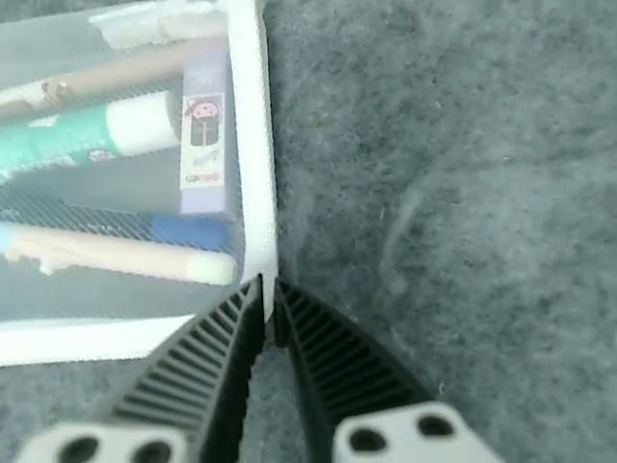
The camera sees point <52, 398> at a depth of 147 mm.
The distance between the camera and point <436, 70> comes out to 151 mm.
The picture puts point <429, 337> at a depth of 135 mm.
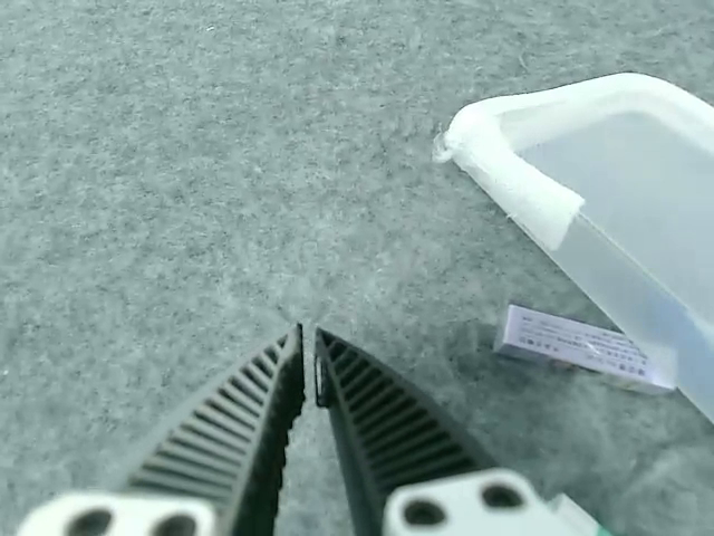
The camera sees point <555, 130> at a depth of 241 mm.
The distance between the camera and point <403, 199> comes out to 228 mm.
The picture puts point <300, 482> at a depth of 173 mm.
